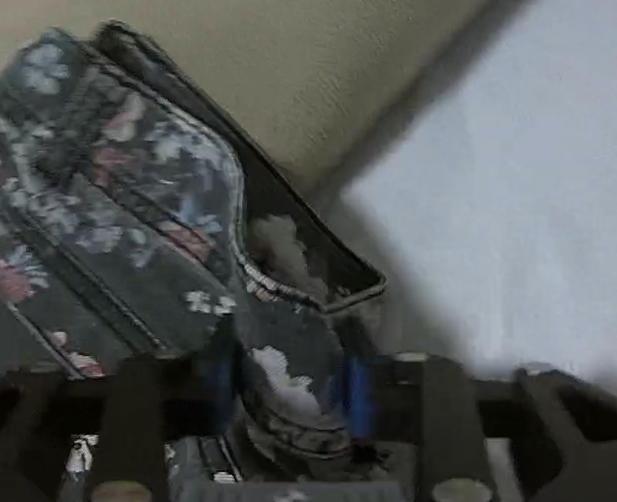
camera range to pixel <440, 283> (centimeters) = 17.4
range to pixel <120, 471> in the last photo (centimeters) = 6.3
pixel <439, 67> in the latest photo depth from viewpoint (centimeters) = 20.8
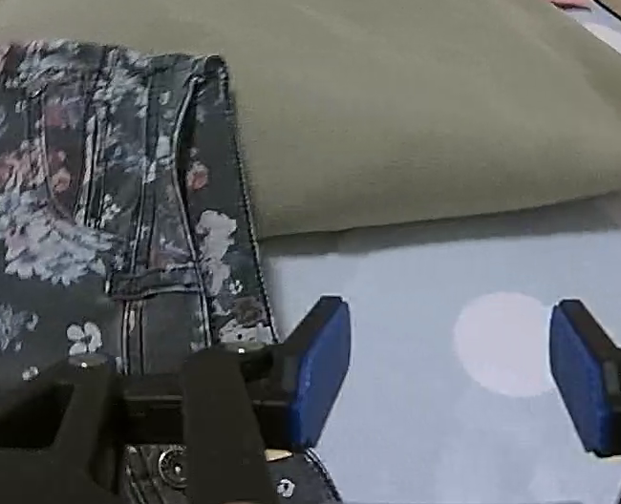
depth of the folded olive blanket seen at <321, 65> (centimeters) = 41.5
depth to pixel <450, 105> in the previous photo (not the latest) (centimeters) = 19.9
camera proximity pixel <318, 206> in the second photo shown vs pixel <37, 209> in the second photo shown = pixel <37, 209> in the second photo shown
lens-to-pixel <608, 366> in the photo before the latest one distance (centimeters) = 14.1
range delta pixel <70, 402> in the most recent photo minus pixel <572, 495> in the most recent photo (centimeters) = -22.4
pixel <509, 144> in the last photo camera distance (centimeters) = 40.6
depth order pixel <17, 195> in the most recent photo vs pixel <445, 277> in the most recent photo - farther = pixel <445, 277> in the most recent photo
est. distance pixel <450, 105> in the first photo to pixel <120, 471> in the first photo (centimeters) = 17.4
